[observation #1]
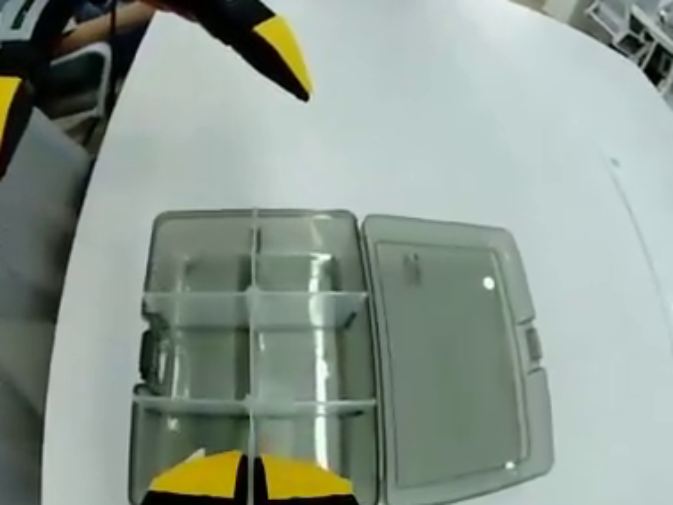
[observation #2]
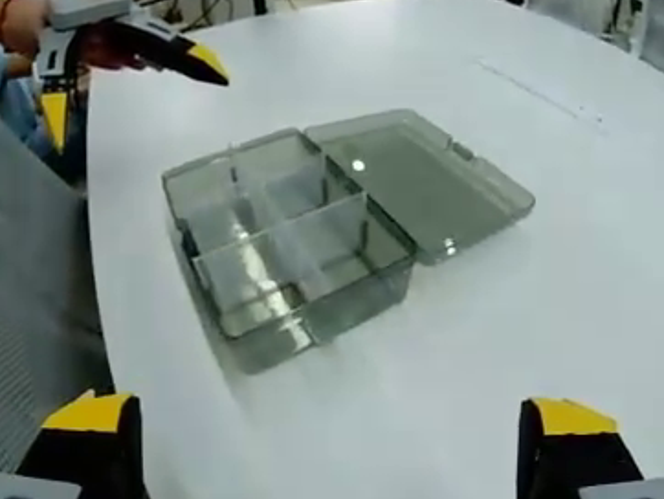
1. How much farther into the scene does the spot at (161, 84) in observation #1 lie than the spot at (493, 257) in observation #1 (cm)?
7.9 cm.
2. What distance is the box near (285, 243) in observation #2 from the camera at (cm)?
22.7 cm.
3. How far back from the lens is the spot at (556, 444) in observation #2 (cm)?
10.2 cm.
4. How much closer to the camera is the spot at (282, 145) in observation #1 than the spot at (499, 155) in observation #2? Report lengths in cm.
5.7 cm.
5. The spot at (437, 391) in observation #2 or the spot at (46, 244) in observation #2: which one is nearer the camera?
The spot at (437, 391) in observation #2.
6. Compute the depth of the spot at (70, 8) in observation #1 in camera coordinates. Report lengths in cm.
13.9 cm.
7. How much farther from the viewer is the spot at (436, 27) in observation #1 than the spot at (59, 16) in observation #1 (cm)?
33.0 cm.
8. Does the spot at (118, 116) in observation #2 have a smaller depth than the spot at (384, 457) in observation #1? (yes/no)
No.
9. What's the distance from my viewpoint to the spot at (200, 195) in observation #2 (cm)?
28.8 cm.
